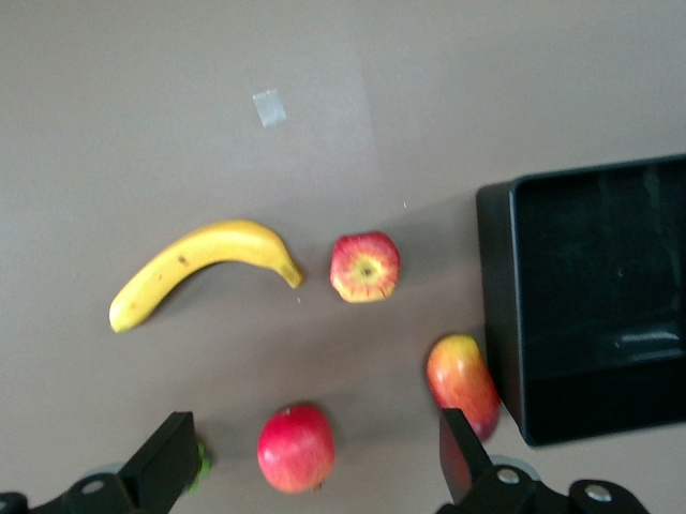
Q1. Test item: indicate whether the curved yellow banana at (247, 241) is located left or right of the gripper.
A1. left

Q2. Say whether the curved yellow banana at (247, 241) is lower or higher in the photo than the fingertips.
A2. higher

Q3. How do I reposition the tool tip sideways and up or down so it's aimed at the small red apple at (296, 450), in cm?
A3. left by 3.7, down by 13.6

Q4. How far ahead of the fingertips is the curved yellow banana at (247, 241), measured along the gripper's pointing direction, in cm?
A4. 22.3

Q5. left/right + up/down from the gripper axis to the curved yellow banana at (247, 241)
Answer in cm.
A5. left by 8.1, up by 6.1

